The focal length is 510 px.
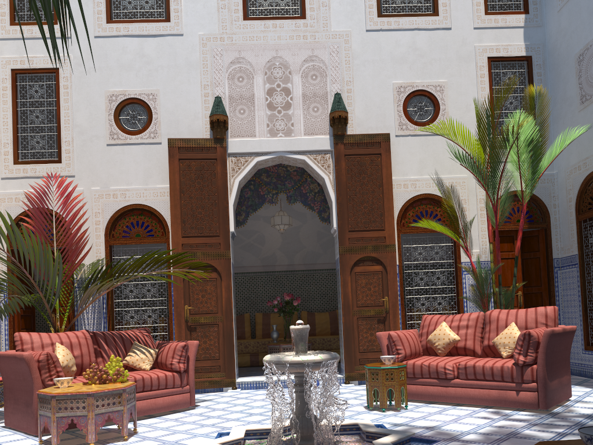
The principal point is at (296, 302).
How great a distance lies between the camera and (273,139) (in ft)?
16.9

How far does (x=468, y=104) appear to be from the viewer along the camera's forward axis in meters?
5.26

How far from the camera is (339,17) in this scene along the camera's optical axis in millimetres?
5239

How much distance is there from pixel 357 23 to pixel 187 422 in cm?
432

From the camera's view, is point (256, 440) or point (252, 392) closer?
point (256, 440)

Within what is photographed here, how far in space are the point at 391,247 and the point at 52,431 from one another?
137 inches

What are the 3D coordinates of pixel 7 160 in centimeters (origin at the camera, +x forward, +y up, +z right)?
(505, 142, -288)

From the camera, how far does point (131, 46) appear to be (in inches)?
203

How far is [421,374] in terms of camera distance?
3.88m

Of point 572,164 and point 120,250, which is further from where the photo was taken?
point 120,250

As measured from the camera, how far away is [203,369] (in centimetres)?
497

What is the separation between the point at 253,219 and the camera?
24.4 feet

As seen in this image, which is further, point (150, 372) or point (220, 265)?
point (220, 265)

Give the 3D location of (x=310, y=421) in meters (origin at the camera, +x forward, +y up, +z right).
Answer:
(2.61, -0.61, 0.07)

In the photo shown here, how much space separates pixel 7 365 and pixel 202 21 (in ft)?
12.7

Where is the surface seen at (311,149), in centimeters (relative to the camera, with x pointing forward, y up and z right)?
(516, 155, 16)

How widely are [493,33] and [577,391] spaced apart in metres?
3.73

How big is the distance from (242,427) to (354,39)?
4211 mm

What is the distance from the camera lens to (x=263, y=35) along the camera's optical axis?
520 cm

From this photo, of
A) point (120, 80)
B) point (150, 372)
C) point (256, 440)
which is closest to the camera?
point (256, 440)

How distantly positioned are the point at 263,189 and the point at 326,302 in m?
2.47

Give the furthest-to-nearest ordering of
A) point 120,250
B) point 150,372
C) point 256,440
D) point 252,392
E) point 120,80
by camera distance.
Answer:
point 120,250 > point 120,80 > point 252,392 > point 150,372 > point 256,440

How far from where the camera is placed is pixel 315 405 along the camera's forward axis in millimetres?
2790
